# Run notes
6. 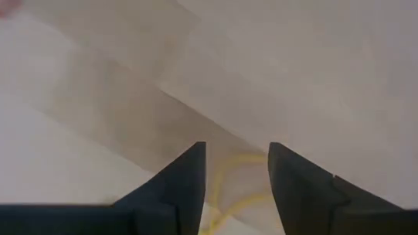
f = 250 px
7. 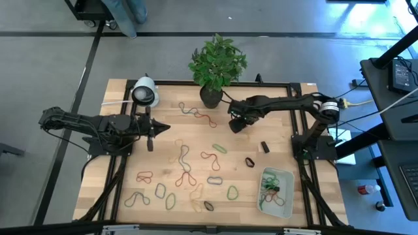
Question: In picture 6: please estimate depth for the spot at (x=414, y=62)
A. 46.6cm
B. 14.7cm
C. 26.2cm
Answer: B. 14.7cm

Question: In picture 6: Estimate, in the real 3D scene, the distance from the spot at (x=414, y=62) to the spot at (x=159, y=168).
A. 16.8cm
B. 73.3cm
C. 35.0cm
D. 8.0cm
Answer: A. 16.8cm

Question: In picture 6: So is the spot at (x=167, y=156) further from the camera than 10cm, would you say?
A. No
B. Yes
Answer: B. Yes

